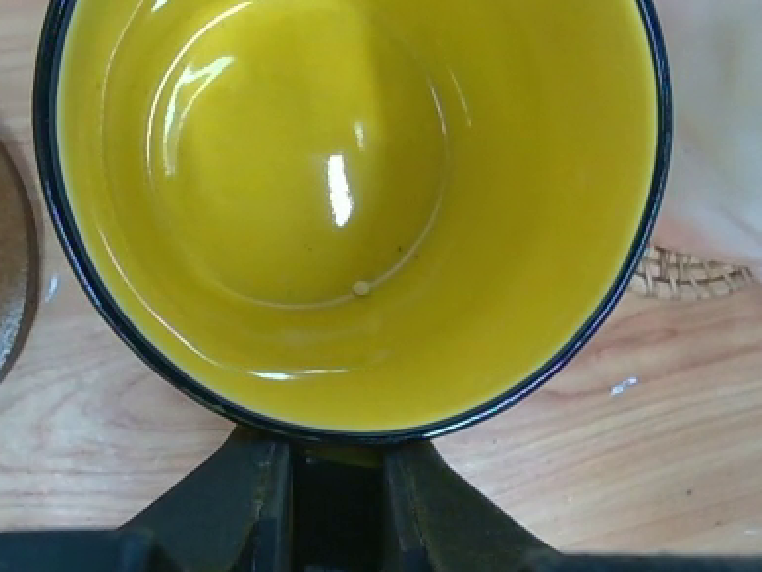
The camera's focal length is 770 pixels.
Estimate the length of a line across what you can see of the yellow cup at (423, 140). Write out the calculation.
Actual span ≈ 8.6 cm
Endpoints: (38, 140), (666, 140)
Span in pixels = 666 - 38 = 628 px
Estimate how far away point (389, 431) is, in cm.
10.6
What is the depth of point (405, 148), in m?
0.156
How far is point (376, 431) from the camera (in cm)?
10.6
